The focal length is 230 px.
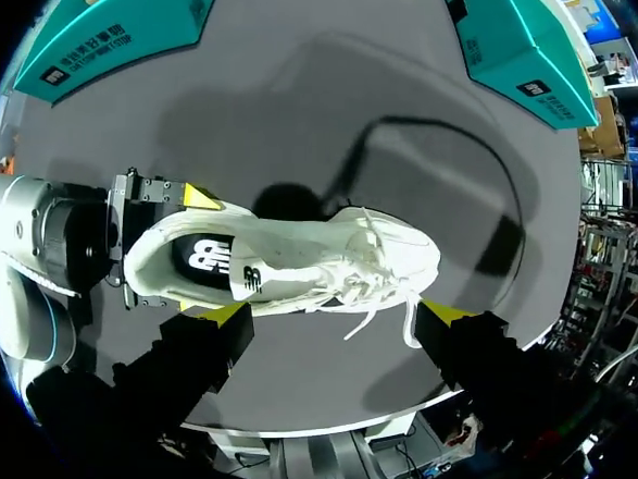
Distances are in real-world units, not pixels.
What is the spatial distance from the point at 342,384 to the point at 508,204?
0.400 meters

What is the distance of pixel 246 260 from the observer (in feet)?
0.518

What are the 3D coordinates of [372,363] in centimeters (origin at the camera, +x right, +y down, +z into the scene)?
(7.6, 18.6, 30.3)

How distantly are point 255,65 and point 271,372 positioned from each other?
39.3 cm

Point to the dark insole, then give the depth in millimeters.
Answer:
(205,258), 197 millimeters

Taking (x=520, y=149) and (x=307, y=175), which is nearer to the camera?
(x=307, y=175)

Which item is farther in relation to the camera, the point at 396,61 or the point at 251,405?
the point at 251,405

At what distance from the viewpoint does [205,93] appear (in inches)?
7.94

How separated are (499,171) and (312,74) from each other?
1.039 feet

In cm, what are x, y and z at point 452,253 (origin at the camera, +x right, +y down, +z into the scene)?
(18.7, 2.2, 28.5)

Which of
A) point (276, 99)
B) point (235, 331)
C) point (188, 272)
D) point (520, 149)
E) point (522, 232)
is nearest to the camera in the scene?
point (235, 331)

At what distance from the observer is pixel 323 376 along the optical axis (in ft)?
0.968

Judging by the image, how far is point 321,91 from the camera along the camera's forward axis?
22.1 centimetres

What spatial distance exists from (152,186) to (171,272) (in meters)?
0.079

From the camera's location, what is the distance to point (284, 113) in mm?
221

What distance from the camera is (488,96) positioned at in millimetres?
246

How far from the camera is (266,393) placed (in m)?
0.290

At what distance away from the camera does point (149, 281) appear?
0.135m
